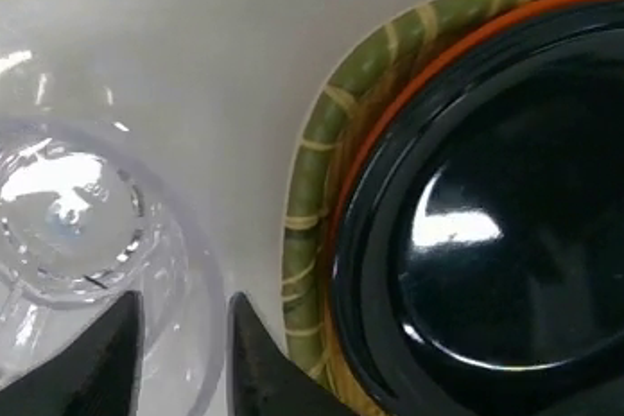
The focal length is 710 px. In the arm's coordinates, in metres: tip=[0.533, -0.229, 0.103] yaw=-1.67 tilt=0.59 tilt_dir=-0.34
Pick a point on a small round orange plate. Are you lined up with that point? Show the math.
Small round orange plate: at (390, 112)
Where the gripper would land: (153, 197)
Offset right in the image: about 0.061 m
Offset up in the image: about 0.032 m
Image right, in the arm's axes = (cos(yaw), sin(yaw)) = (cos(-1.67), sin(-1.67)) = (-0.099, -0.995)
Image up, in the arm's axes = (-sin(yaw), cos(yaw)) = (0.995, -0.099)
Move = offset right * image right + offset up * image up = 0.061 * (-0.099, -0.995) + 0.032 * (0.995, -0.099) = (0.026, -0.064) m
New position = tip + move = (0.533, -0.229) + (0.026, -0.064) = (0.559, -0.293) m
Length of the move = sqrt(0.026^2 + (-0.064)^2) = 0.069 m
Lined up (within 0.02 m)? 0.069 >= 0.02, so no
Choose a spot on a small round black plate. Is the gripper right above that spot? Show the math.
Small round black plate: at (571, 246)
Where the gripper would land: (153, 197)
Offset right in the image: about 0.127 m
Offset up in the image: about -0.012 m
Image right, in the arm's axes = (cos(yaw), sin(yaw)) = (cos(-1.67), sin(-1.67)) = (-0.099, -0.995)
Image up, in the arm's axes = (-sin(yaw), cos(yaw)) = (0.995, -0.099)
Move = offset right * image right + offset up * image up = 0.127 * (-0.099, -0.995) + (-0.012) * (0.995, -0.099) = (-0.025, -0.125) m
New position = tip + move = (0.533, -0.229) + (-0.025, -0.125) = (0.508, -0.354) m
Length of the move = sqrt((-0.025)^2 + (-0.125)^2) = 0.127 m
Lined up (within 0.02 m)? 0.127 >= 0.02, so no
